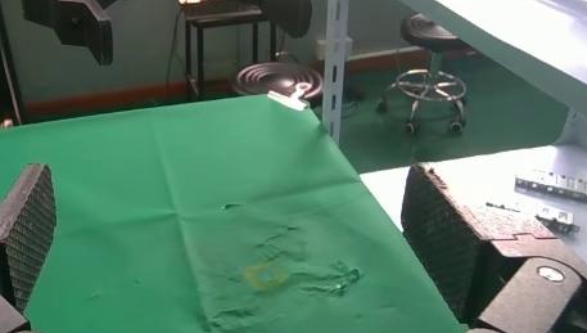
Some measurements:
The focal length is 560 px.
Q: Of pixel (402, 58) and pixel (384, 277), which sits deeper in the scene?
A: Pixel (402, 58)
Q: Would you say pixel (104, 76) is behind pixel (405, 64), depth-wise, from the camera's view? Yes or no?
A: No
Q: Depth-wise, which is further back, pixel (532, 111) or pixel (130, 194)?
A: Pixel (532, 111)
Q: Determine the distance from pixel (130, 194) to pixel (405, 64).
A: 242 cm
Q: please estimate depth for pixel (93, 320)
A: 55 cm
Q: Tell me the distance between pixel (532, 111) and pixel (384, 277).
A: 228 cm
